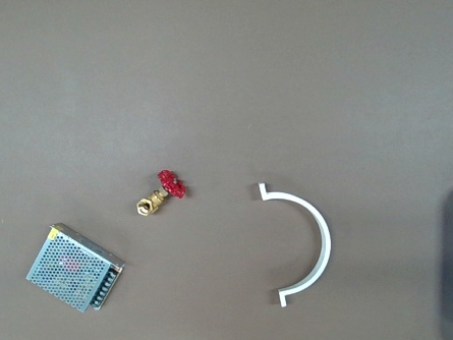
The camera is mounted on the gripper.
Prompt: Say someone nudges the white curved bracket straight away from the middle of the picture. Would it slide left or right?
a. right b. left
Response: a

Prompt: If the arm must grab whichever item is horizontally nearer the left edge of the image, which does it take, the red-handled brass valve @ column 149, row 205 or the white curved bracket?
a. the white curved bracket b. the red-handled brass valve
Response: b

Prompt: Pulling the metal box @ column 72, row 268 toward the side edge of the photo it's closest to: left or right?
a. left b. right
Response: a

